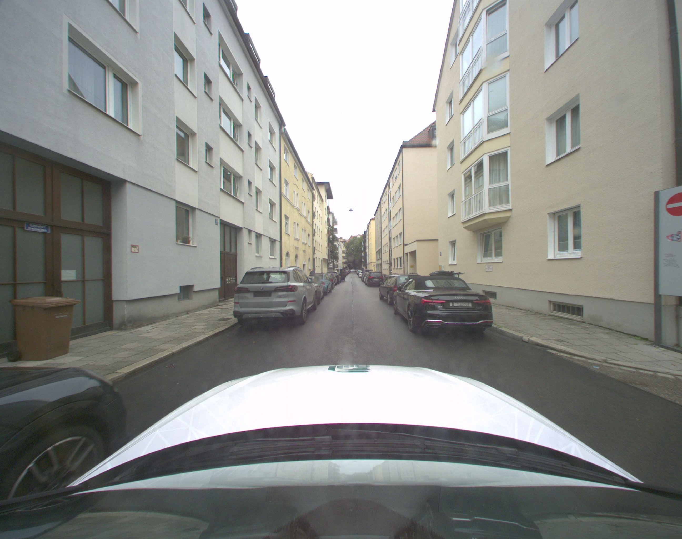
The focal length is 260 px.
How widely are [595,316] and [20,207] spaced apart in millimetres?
12414

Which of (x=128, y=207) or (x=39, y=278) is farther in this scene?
(x=128, y=207)

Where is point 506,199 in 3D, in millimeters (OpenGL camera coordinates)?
(6102, 2575, -9664)

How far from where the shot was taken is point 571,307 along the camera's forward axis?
22.4ft

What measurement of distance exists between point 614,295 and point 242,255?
557 inches

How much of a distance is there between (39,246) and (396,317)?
8.73 m

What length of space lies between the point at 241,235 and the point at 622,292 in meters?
14.4

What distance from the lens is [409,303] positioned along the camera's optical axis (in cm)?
686

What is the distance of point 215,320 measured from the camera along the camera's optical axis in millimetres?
7974

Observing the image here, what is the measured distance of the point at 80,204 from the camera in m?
5.94

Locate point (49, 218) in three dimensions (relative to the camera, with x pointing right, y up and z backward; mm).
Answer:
(-6141, 1005, -5281)

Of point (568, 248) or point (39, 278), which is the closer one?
point (39, 278)

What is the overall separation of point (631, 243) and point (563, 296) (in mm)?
2230

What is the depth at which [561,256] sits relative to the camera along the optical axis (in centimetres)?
737

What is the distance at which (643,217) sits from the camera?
5053mm

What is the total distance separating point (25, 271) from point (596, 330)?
11928mm

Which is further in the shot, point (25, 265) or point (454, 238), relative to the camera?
point (454, 238)

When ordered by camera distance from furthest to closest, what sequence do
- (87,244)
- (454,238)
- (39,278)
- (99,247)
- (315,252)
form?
(315,252) → (454,238) → (99,247) → (87,244) → (39,278)

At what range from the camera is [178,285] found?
27.9ft

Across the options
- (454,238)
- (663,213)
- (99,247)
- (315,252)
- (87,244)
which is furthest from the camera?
(315,252)

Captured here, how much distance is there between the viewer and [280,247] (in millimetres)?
20746

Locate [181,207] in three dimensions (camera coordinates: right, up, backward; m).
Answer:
(-5.81, 2.13, -9.06)

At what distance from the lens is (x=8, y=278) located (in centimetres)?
457
